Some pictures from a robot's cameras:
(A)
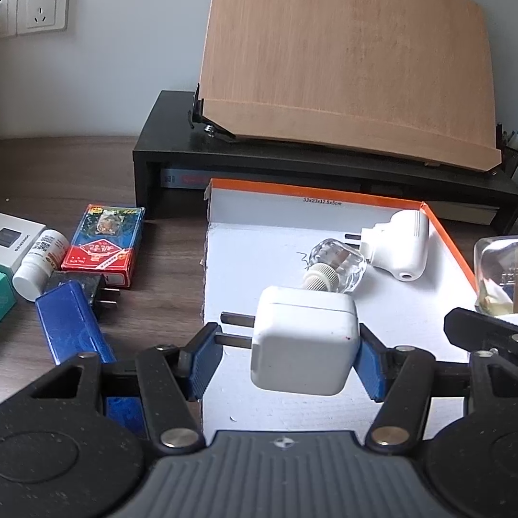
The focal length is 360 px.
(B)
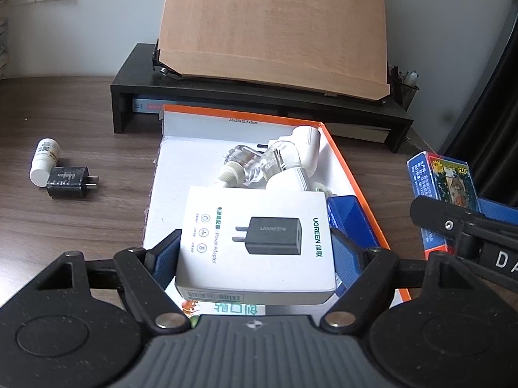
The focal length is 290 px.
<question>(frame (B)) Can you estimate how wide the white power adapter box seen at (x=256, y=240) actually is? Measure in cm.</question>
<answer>7.1</answer>
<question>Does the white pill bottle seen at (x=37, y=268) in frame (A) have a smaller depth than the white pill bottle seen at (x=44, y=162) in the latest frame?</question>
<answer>yes</answer>
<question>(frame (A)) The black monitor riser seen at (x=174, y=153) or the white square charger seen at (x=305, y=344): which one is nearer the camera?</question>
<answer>white square charger</answer>
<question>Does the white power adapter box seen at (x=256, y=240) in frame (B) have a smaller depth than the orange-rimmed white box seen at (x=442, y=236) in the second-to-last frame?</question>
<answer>yes</answer>
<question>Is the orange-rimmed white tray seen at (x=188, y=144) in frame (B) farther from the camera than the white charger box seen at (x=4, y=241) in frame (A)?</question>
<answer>yes</answer>
